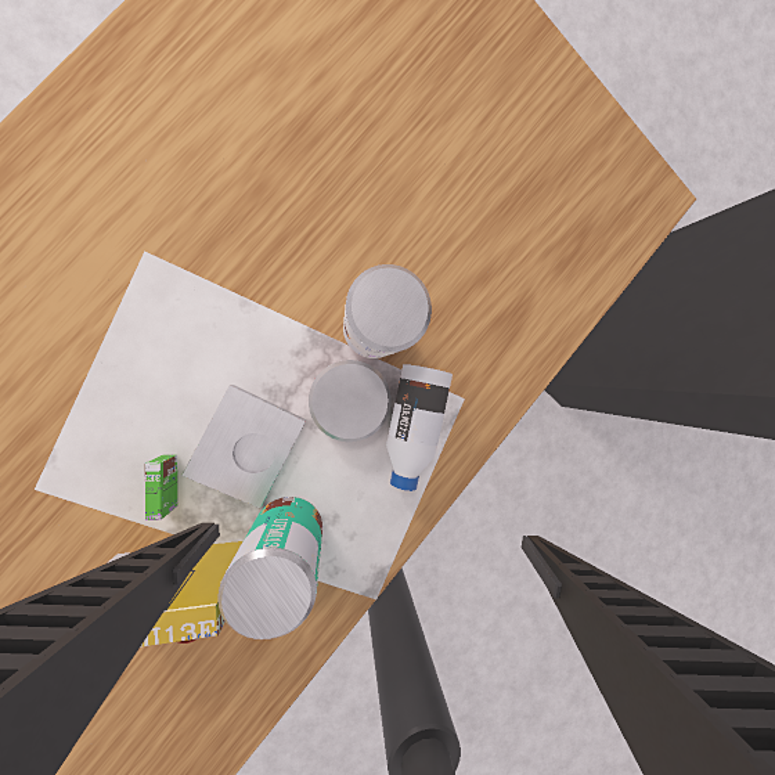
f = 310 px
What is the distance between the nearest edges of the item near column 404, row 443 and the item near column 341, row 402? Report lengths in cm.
0.5
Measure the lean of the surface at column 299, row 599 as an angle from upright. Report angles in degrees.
90
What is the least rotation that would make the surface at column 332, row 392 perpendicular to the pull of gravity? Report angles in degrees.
0
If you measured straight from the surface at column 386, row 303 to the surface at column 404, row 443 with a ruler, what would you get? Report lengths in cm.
14.5
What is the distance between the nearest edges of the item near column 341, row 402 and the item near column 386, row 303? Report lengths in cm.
0.7
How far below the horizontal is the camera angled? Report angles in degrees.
81
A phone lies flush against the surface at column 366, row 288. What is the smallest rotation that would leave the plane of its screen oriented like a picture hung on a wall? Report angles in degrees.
89
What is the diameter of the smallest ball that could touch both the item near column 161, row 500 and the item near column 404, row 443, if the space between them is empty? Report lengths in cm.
21.8
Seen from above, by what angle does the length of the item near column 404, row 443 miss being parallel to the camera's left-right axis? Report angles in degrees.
78
